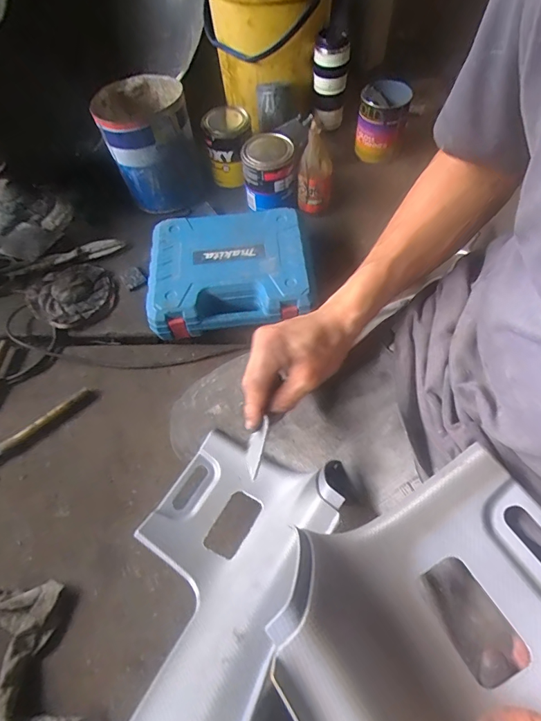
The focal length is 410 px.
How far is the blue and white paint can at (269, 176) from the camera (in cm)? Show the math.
Edge pixels: (268, 132), (268, 210)
Physical size ≈ 15.9 cm
Size in the image = 210 − 132 = 78 px
Distance from the camera = focal length × physical size / size in the image = 410 × 15.9 / 78 = 83.6 cm
